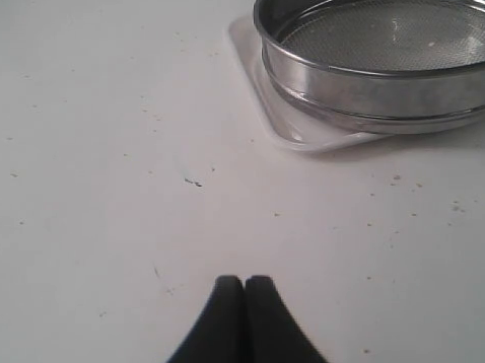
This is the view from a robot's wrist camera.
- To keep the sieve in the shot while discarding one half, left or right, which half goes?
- left
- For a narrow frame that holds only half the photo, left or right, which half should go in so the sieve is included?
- right
